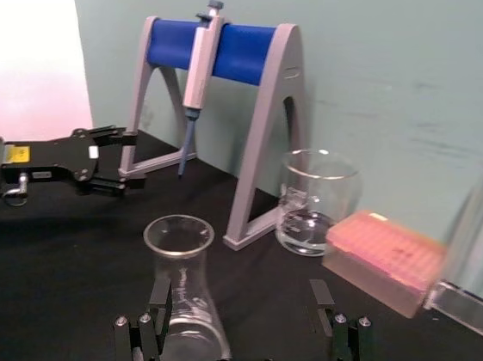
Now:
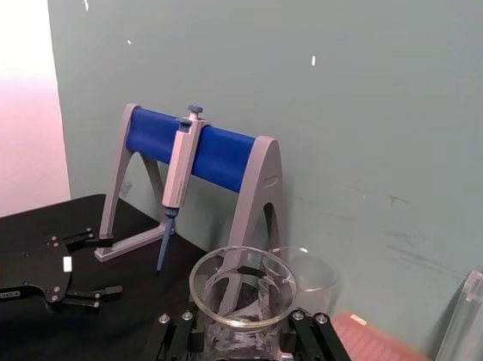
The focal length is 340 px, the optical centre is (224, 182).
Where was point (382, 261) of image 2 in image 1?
[405, 156]
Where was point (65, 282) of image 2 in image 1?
[91, 166]
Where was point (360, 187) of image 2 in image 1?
[384, 79]
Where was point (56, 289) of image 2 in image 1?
[84, 170]
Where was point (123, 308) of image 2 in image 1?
[147, 212]
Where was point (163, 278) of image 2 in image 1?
[184, 191]
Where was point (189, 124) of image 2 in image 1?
[210, 19]
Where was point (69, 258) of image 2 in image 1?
[95, 147]
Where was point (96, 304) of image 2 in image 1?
[122, 186]
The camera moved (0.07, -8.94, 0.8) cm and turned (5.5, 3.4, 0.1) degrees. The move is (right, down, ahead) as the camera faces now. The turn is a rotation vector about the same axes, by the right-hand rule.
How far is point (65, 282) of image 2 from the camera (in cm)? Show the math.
In image 1: (91, 166)
Lens distortion: small
With the camera's turn undone = (91, 166) rotated by (-5.5, -3.4, -0.1) degrees = (67, 199)
Parallax in y = 199 - 282 = -83 px
Pixels from centre = 199 - 182 = 17 px
Depth = (focal length * move down - pixels from centre * move ahead) / parallax = (340 * (-8.94) - 17 * 0.8) / (-83) = (-3039.6 - 13.6) / (-83) = -3053.2 / (-83) = 36.8 cm
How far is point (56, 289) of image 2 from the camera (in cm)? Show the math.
In image 1: (84, 170)
Lens distortion: small
With the camera's turn undone = (84, 170) rotated by (-5.5, -3.4, -0.1) degrees = (60, 203)
Parallax in y = 203 - 289 = -86 px
Pixels from centre = 203 - 182 = 21 px
Depth = (focal length * move down - pixels from centre * move ahead) / parallax = (340 * (-8.94) - 21 * 0.8) / (-86) = (-3039.6 - 16.8) / (-86) = -3056.4 / (-86) = 35.5 cm
